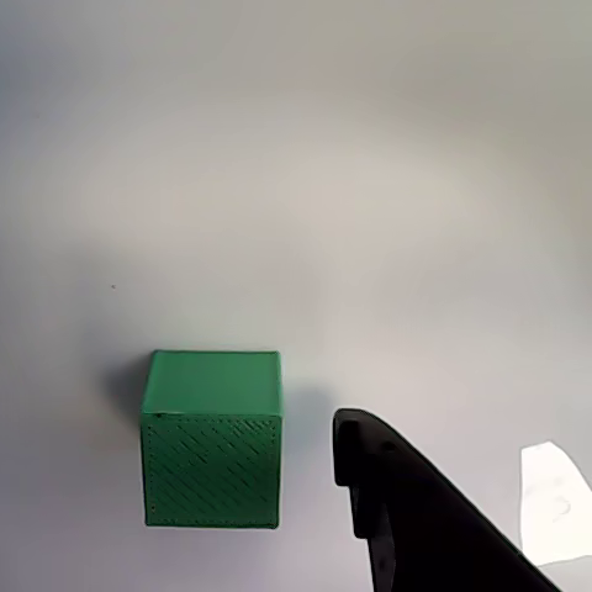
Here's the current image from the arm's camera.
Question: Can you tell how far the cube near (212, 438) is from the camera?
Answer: 100 mm

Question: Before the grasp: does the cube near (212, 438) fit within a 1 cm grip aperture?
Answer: no

